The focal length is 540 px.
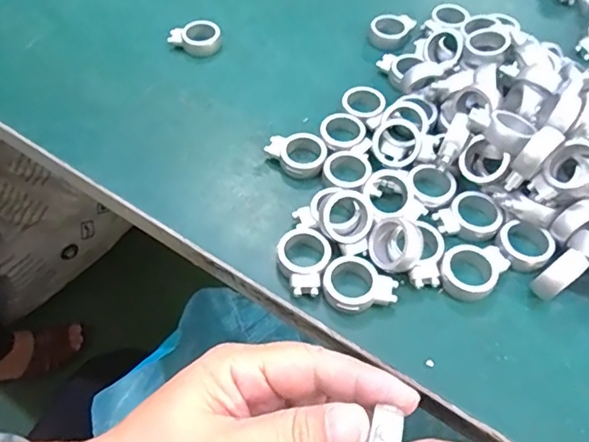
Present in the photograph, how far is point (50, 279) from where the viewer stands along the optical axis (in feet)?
3.045

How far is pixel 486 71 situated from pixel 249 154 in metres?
0.139

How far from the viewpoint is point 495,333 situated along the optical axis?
0.809 ft

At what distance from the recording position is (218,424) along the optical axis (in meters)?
0.191

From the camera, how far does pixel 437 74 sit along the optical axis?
313 millimetres

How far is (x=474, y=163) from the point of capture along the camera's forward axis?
0.295 m

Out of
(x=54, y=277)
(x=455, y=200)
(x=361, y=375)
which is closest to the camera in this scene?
(x=361, y=375)

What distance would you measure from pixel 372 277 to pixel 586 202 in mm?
108

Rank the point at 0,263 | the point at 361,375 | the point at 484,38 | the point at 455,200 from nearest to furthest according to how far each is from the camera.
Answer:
1. the point at 361,375
2. the point at 455,200
3. the point at 484,38
4. the point at 0,263

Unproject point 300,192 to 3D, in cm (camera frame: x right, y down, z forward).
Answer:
(0.3, -1.6, 29.2)

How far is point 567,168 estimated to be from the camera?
0.879 ft

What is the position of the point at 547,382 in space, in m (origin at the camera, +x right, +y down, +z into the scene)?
(0.108, 0.069, 0.234)

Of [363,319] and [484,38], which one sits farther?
[484,38]

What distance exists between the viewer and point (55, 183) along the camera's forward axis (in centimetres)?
89.3

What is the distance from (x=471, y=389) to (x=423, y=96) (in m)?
0.167

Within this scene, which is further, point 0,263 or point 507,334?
point 0,263

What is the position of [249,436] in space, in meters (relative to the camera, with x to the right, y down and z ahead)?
(-0.016, 0.075, 0.187)

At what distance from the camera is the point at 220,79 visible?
0.342m

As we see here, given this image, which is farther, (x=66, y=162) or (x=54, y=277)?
(x=54, y=277)

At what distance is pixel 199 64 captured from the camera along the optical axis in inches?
13.79

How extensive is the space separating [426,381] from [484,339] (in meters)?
0.034

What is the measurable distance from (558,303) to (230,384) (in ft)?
0.516

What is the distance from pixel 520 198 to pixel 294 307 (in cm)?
12.3
